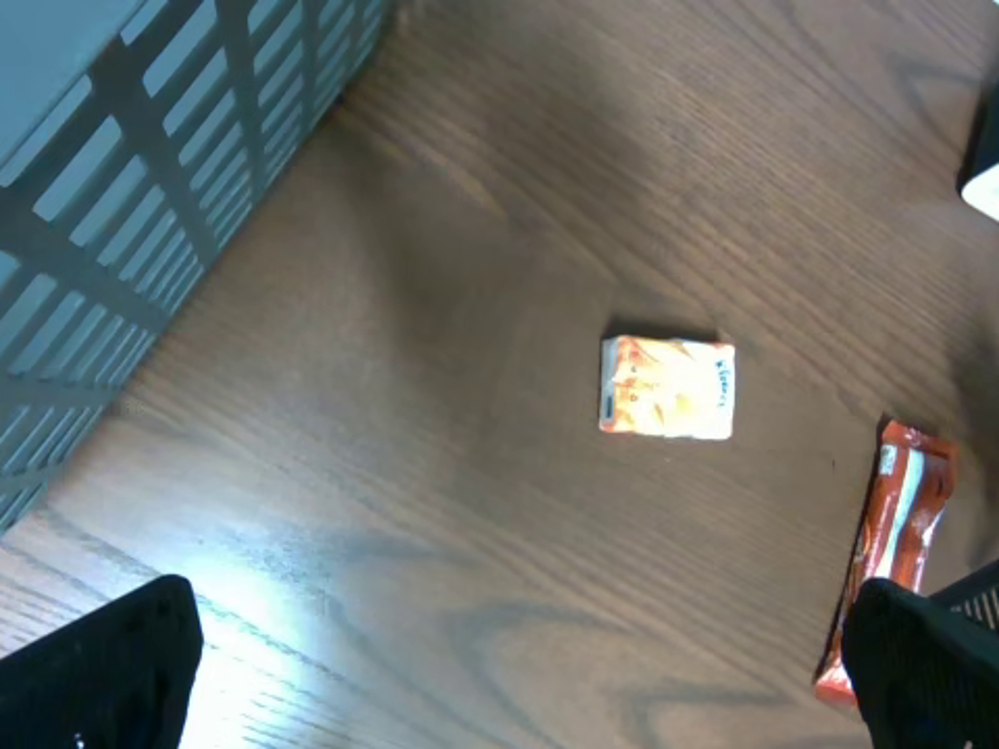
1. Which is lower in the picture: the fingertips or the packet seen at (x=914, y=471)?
In the picture, the fingertips appear lower than the packet seen at (x=914, y=471).
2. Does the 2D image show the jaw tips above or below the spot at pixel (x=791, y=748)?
The jaw tips appear above the spot at pixel (x=791, y=748) in the 2D image.
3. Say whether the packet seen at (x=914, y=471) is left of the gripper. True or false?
false
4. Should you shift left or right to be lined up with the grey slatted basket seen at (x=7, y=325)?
Easy: left.
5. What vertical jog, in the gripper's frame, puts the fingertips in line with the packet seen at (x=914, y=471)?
For the arm to point straight at the packet seen at (x=914, y=471), its up/down shift in the gripper's own frame is 170 millimetres down.
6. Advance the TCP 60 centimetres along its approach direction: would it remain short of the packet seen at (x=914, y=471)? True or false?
false
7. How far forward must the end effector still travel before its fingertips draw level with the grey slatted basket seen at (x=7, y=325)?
The grey slatted basket seen at (x=7, y=325) is 89 millimetres ahead.
